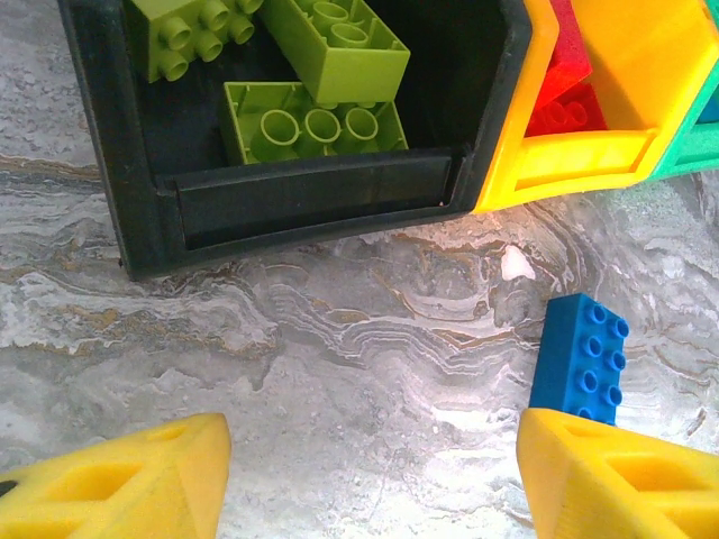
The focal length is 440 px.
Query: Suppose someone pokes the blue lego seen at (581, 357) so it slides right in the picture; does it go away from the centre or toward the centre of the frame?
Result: away from the centre
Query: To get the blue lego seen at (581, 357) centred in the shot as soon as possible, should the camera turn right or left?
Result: right
